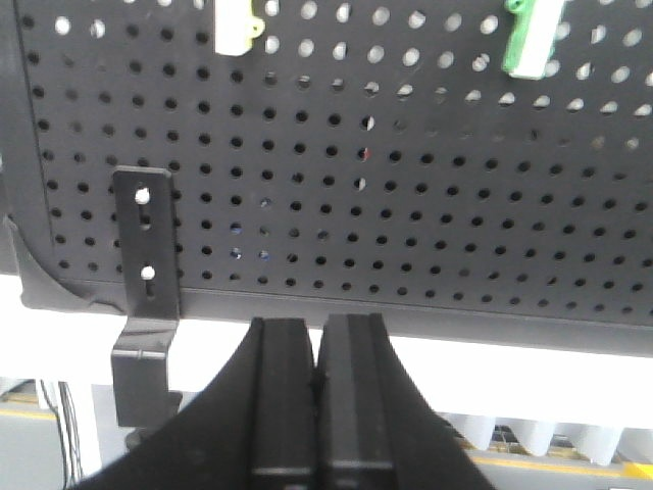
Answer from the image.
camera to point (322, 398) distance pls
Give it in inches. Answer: 3.4
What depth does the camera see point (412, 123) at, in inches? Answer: 9.6
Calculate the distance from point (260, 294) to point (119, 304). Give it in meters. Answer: 0.082
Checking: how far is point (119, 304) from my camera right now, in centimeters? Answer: 29.2
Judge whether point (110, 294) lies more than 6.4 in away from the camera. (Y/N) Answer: Y.
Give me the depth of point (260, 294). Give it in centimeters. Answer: 28.9
